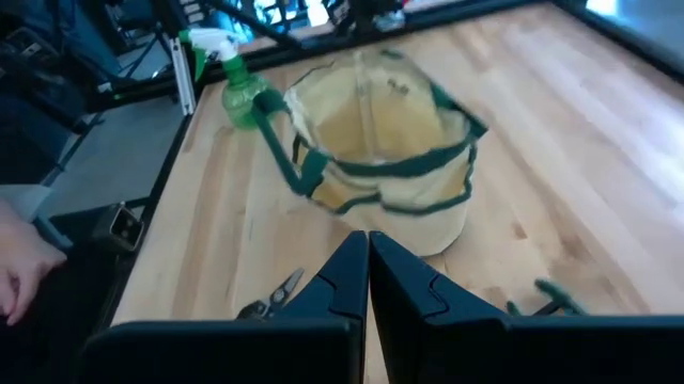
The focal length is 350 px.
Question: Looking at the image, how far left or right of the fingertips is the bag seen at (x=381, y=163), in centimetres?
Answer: right: 1.9

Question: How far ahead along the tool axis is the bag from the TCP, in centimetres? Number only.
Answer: 15.0

